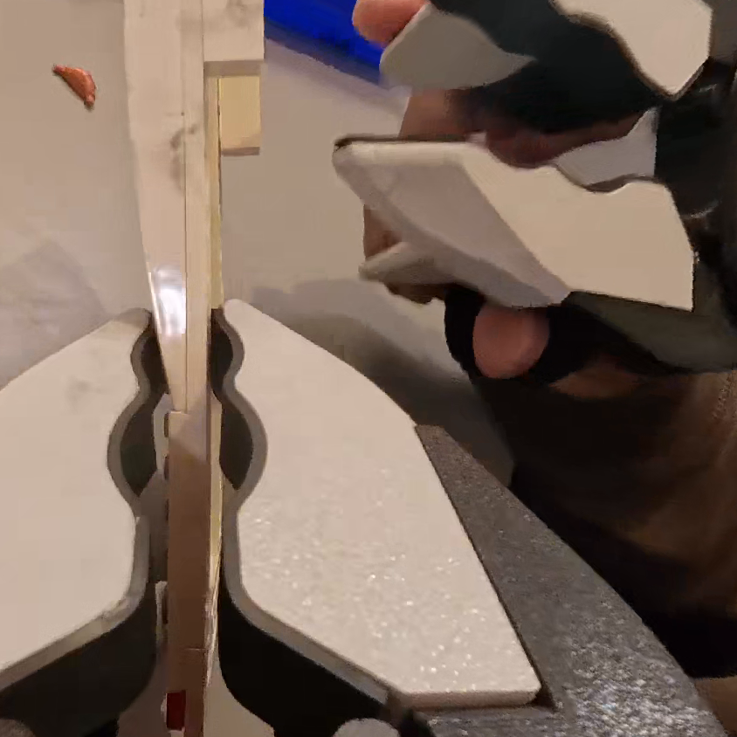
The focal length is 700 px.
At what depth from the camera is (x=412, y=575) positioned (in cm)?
7.8

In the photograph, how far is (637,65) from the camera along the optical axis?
174 millimetres

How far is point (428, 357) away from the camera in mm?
326

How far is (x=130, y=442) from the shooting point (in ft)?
0.304

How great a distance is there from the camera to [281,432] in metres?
0.094

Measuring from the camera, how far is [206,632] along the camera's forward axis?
0.124 m

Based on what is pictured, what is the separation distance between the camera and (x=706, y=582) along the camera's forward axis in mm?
332

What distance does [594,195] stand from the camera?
16.4cm
